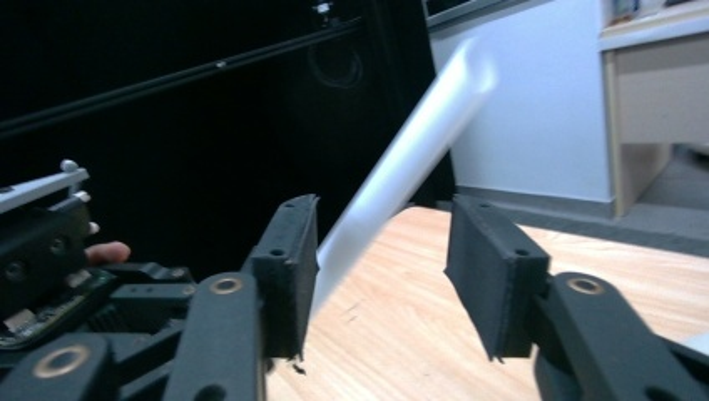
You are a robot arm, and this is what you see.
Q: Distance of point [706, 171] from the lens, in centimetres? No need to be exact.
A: ~154 centimetres
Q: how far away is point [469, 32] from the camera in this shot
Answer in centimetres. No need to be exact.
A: ~158 centimetres
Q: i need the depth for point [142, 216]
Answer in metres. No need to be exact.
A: ~1.42 metres
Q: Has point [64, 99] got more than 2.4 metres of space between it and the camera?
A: nope
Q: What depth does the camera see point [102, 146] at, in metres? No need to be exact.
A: ~1.31 metres
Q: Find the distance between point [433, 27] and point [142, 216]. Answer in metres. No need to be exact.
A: ~1.51 metres
